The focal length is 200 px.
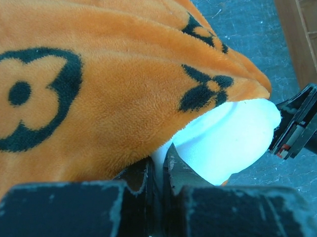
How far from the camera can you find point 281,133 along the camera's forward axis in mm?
252

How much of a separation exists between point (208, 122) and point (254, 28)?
15.38 inches

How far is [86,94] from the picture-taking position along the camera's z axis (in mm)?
129

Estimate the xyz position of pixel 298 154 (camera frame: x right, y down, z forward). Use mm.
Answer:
(322, 84, 441)

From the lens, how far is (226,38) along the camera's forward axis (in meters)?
0.420

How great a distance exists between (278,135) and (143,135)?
0.216m

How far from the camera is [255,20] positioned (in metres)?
0.447

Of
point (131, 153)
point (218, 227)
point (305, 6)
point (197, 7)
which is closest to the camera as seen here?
point (218, 227)

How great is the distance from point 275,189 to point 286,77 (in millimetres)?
519

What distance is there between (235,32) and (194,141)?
36.6 cm

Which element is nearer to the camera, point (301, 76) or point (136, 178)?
point (136, 178)

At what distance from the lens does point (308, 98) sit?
227 mm

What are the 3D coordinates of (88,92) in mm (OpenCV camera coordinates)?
(-46, -17, 129)

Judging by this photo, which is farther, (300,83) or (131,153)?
(300,83)

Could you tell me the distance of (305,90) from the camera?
230 millimetres

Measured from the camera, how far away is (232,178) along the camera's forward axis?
1.279 feet

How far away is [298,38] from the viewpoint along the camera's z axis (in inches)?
17.09

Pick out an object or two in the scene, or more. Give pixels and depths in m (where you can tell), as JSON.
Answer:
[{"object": "pillow", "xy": [228, 142]}, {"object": "pillowcase", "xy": [109, 89], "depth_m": 0.129}]
